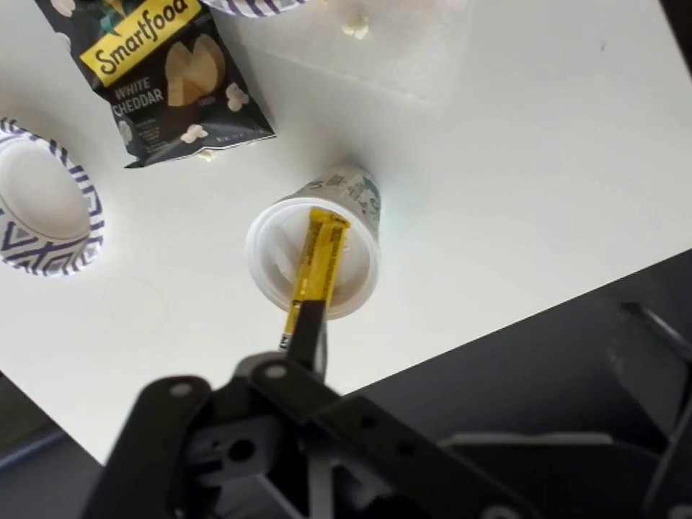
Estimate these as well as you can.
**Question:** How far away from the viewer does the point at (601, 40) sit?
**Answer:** Approximately 37.1 cm

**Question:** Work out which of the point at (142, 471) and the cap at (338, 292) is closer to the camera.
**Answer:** Not found

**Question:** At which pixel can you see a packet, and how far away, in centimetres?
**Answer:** (322, 256), 35.9 cm

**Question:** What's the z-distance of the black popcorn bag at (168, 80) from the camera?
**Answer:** Approximately 40.7 cm

